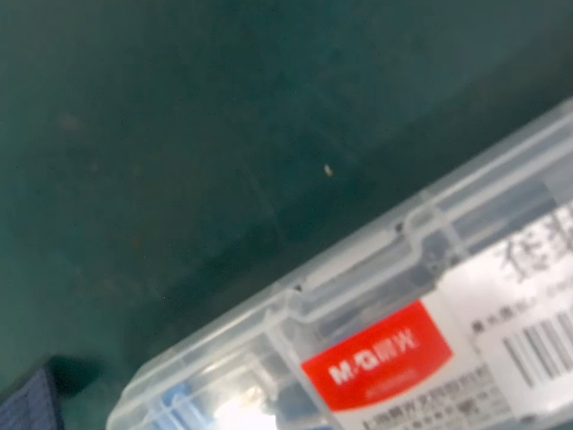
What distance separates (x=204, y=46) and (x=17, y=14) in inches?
1.57

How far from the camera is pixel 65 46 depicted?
8.0 centimetres

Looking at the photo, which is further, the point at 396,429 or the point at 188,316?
the point at 188,316

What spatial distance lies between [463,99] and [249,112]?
0.131 feet

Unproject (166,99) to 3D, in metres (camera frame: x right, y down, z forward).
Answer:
(-0.025, -0.022, 0.082)

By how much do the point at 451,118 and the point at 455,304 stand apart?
0.033m

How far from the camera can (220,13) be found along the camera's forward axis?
77 millimetres

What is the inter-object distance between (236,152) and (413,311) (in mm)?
44

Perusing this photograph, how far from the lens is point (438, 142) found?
0.265 feet

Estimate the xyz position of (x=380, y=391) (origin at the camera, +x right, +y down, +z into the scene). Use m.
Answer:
(0.016, 0.028, 0.070)

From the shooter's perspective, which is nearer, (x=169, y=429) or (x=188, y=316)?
(x=169, y=429)

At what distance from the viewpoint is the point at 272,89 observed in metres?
0.080

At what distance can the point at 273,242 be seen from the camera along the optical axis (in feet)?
0.288

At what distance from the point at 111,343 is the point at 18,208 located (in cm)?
3.7

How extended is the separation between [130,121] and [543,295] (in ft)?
0.260

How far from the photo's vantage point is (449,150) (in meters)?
0.081

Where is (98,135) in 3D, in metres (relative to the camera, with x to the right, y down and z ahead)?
(-0.041, -0.016, 0.084)

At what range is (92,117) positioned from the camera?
0.274 ft

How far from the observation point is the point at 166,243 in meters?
0.090

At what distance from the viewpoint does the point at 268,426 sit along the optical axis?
2.88 inches
